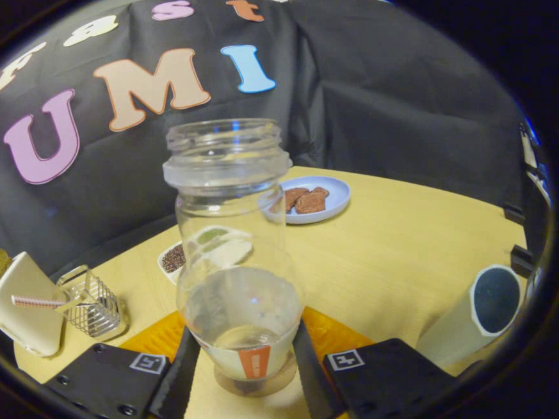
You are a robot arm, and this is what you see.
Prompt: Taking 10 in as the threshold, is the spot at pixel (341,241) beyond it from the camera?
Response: yes

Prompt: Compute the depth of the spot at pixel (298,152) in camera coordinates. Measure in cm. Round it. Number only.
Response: 85

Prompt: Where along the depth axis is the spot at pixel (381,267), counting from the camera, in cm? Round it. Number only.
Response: 27

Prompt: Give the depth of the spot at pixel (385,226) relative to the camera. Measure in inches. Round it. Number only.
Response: 14

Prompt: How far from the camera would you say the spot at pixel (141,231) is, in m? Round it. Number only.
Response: 0.50

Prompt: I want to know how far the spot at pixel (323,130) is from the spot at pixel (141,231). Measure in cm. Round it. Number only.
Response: 86

